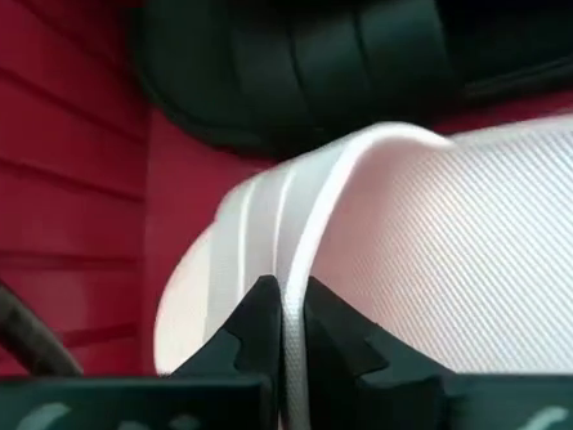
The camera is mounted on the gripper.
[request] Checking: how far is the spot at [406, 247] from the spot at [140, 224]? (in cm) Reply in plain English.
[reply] Roughly 12.8 cm.
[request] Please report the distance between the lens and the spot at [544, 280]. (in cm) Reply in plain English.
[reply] 13.8 cm or so.
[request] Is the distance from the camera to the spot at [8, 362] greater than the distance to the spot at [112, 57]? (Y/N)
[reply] N
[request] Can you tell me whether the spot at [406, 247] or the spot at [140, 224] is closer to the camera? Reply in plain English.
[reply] Going with the spot at [406, 247].
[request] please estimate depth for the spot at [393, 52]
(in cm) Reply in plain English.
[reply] Roughly 13.8 cm from the viewpoint.
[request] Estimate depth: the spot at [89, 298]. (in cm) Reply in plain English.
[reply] Its depth is about 17.0 cm.
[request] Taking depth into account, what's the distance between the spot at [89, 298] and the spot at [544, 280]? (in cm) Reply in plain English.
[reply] Roughly 16.9 cm in a straight line.
